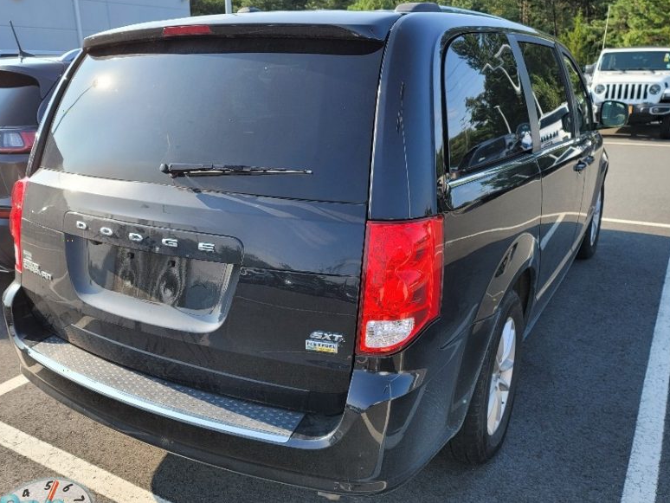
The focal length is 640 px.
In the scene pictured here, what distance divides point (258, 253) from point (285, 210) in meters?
0.16

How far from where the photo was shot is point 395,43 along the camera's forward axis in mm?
2106

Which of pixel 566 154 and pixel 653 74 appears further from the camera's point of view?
pixel 653 74

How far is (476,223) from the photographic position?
2.35m

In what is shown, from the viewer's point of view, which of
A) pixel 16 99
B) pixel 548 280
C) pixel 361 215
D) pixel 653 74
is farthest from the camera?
pixel 653 74

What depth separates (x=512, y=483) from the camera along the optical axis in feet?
9.18

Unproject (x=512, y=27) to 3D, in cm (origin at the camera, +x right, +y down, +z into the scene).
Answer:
(88, -111, 320)

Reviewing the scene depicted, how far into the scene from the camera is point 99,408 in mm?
2327

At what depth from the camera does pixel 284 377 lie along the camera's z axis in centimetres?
209

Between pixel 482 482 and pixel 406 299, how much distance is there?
124cm

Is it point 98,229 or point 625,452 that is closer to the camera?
point 98,229

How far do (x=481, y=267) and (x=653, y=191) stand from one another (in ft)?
25.3

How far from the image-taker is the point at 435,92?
2.17 metres

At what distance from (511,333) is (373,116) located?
143 centimetres

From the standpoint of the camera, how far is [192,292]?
216cm

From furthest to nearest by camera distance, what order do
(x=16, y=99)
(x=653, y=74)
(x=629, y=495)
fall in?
(x=653, y=74) → (x=16, y=99) → (x=629, y=495)

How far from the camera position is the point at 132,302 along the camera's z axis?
228cm

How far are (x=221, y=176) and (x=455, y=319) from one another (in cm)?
94

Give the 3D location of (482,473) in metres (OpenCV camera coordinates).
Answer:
(0.65, 0.98, 2.85)

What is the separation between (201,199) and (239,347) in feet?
1.66

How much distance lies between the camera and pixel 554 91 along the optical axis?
12.2 feet

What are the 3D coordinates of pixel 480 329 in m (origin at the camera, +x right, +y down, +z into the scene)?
(0.55, 0.29, 2.44)

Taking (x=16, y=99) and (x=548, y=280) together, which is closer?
(x=548, y=280)
